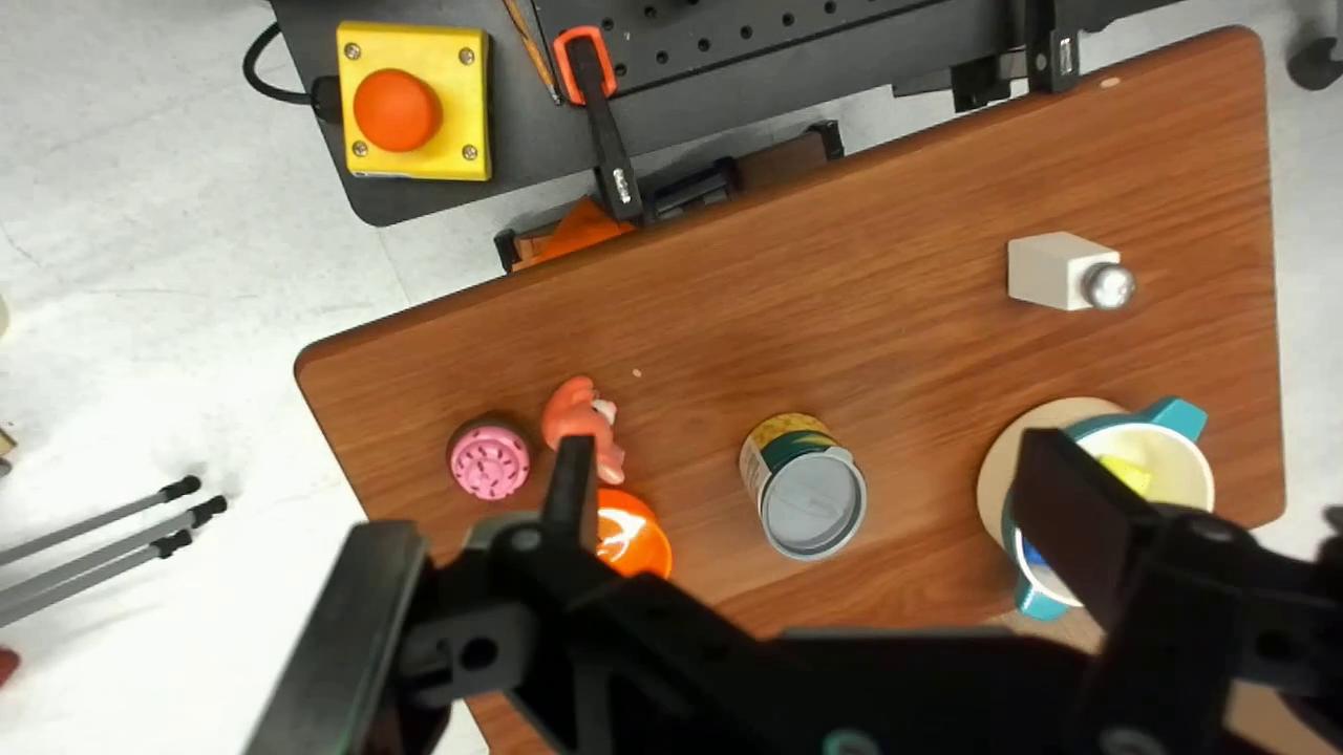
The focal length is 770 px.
gripper aperture needed for the lid located at (813, 504), in inches?
approximately 2.6 inches
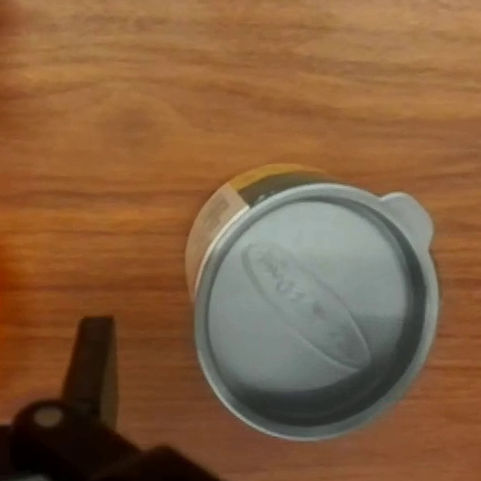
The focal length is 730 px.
gripper aperture needed for the grey lid located at (318, 295), in inches?
approximately 2.5 inches
